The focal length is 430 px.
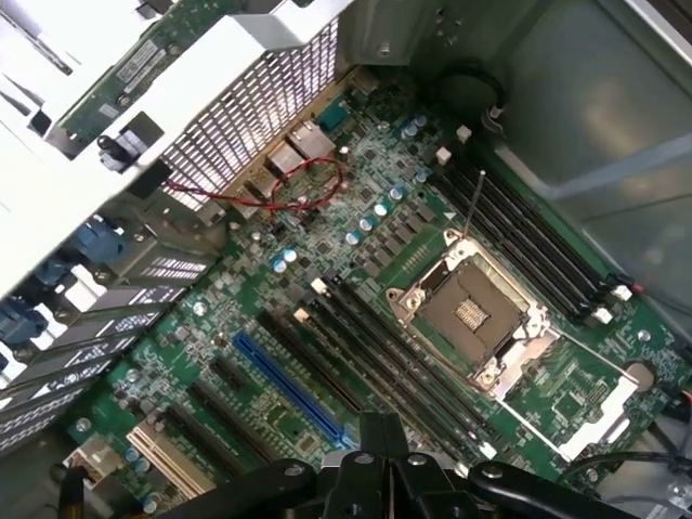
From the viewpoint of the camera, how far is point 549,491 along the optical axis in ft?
0.302

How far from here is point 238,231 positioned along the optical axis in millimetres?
276

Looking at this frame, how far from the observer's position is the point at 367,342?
10.86 inches

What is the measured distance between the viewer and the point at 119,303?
0.193m

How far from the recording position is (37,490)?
22.3 cm

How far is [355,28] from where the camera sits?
0.665 ft

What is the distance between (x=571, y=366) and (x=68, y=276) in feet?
0.967

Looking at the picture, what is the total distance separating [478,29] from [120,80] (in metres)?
0.190

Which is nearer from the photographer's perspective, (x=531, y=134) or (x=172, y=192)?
(x=172, y=192)

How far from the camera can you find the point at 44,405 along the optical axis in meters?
0.217

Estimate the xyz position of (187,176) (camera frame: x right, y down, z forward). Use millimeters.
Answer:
(-72, -38, 194)

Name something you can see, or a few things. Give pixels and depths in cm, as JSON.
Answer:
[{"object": "open socket", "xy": [472, 313], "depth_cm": 28.2}]

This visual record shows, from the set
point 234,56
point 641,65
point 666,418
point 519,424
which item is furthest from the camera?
point 666,418

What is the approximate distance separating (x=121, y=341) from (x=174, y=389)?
0.047 meters

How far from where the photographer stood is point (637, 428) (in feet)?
0.939

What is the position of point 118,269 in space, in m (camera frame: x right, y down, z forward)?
(-0.088, 0.004, 0.163)

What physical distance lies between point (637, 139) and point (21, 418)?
318 millimetres

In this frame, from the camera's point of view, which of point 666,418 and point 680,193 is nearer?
point 680,193
